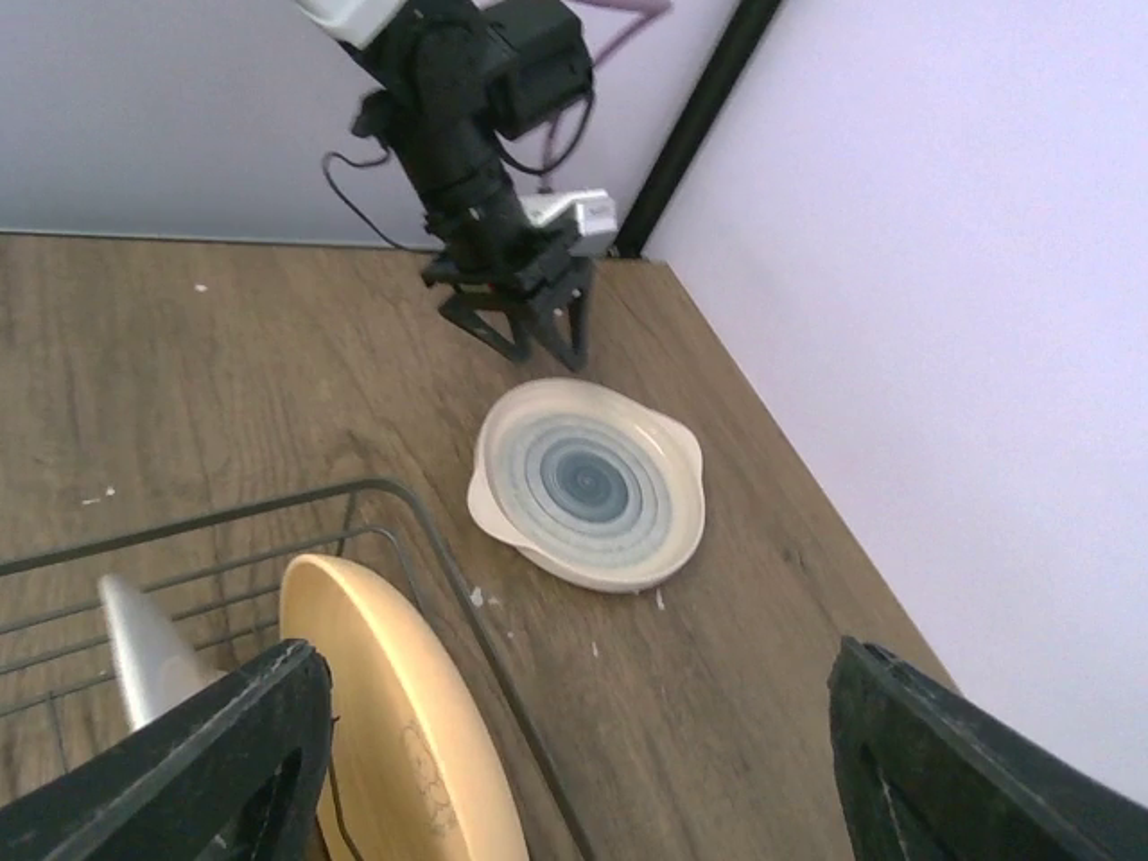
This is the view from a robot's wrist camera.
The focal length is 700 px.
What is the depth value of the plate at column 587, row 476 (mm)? 548 millimetres
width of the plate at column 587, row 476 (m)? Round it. 0.18 metres
